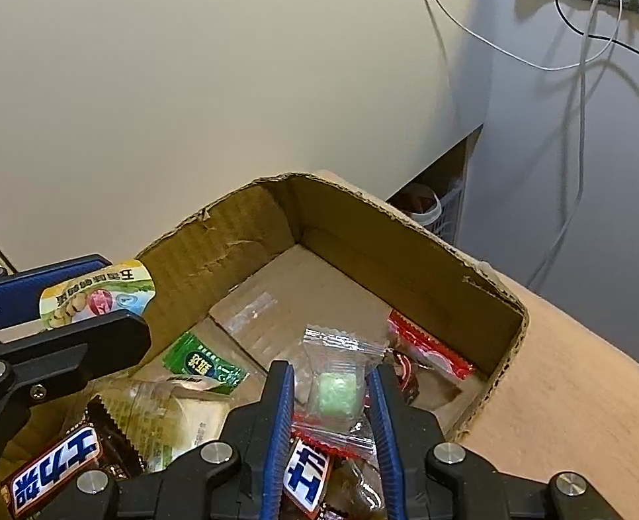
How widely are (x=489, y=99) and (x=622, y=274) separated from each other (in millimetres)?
361

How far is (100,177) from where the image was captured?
235 millimetres

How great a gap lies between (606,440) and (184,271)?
0.255 metres

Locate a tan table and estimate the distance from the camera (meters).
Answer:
[623, 437], 0.157 meters

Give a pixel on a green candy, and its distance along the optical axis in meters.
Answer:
[339, 391], 0.110 meters

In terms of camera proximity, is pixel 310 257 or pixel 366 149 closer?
pixel 310 257

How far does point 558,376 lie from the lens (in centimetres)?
19.0

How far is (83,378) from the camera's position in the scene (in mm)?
96

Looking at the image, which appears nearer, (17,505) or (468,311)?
(17,505)

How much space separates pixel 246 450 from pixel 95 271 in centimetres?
8.8

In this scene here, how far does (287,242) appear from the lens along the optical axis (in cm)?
27.1

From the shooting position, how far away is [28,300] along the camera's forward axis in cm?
12.0

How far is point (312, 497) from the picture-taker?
0.402 ft

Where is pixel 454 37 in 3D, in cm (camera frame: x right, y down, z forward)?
(16.7, -27.9, 43.6)

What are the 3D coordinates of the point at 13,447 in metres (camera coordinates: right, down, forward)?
(-0.183, 0.110, 0.172)

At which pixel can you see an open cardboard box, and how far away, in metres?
(358, 225), 0.223 metres

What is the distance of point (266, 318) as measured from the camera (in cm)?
23.7

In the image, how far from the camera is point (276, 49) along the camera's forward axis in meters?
0.284

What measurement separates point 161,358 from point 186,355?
0.020 m

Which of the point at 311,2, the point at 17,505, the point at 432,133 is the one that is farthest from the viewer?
the point at 432,133
